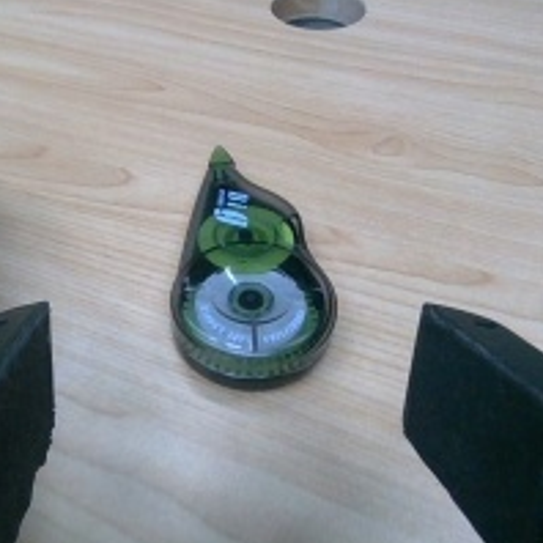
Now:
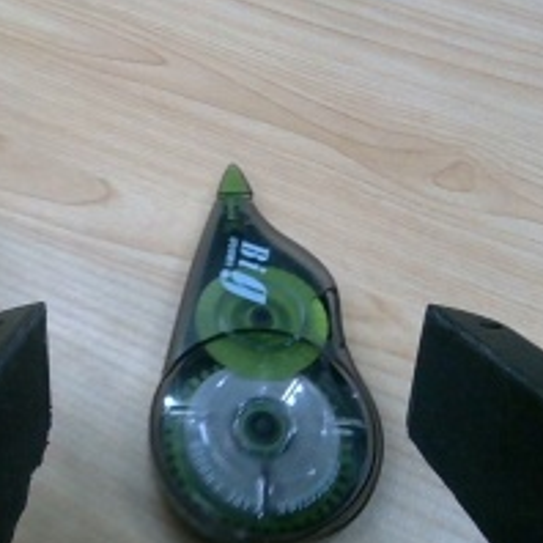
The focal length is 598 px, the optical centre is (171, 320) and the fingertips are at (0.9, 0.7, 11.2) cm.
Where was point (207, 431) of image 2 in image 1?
[211, 305]
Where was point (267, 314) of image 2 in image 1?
[249, 233]
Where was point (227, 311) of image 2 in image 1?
[221, 234]
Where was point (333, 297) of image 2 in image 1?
[296, 221]
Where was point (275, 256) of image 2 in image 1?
[253, 199]
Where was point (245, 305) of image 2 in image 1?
[233, 229]
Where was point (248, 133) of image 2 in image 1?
[229, 130]
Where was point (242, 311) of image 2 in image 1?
[232, 233]
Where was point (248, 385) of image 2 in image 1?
[238, 276]
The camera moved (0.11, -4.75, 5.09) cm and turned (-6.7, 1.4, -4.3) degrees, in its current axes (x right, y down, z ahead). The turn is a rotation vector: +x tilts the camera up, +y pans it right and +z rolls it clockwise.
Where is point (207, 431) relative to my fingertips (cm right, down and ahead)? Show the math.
In image 1: (211, 305)
Lens distortion: small
With the camera's turn undone = (211, 305) rotated by (6.7, -1.4, 4.3) degrees = (200, 237)
Parallax in y = 237 − 431 = -194 px
Pixels from centre = 237 − 320 = -83 px
Depth = (focal length × move down − pixels from centre × move ahead) / parallax = (598 × (-4.75) − (-83) × 5.09) / (-194) = (-2840.5 − (-422.47)) / (-194) = -2418.03 / (-194) = 12.5 cm
Right of the camera = (x − centre x) × depth / focal length = (207 − 171) × 12.5 / 598 = 0.8 cm
Down from the camera = (y − centre y) × depth / focal length = (431 − 320) × 12.5 / 598 = 2.3 cm
Offset = (right, down, depth) − fingertips = (0.8, 2.3, 12.5) − (0.9, 0.7, 11.2) = (-0.1, 1.6, 1.3) cm
Between the fingers? no
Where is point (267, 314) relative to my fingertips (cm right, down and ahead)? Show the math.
In image 1: (249, 233)
Lens distortion: small
With the camera's turn undone = (249, 233) rotated by (6.7, -1.4, 4.3) degrees = (245, 166)
Parallax in y = 166 − 314 = -148 px
Pixels from centre = 166 − 320 = -154 px
Depth = (focal length × move down − pixels from centre × move ahead) / parallax = (598 × (-4.75) − (-154) × 5.09) / (-148) = (-2840.5 − (-783.86)) / (-148) = -2056.64 / (-148) = 13.9 cm
Right of the camera = (x − centre x) × depth / focal length = (267 − 171) × 13.9 / 598 = 2.2 cm
Down from the camera = (y − centre y) × depth / focal length = (314 − 320) × 13.9 / 598 = -0.1 cm
Offset = (right, down, depth) − fingertips = (2.2, -0.1, 13.9) − (0.9, 0.7, 11.2) = (1.3, -0.8, 2.7) cm
Between the fingers? no
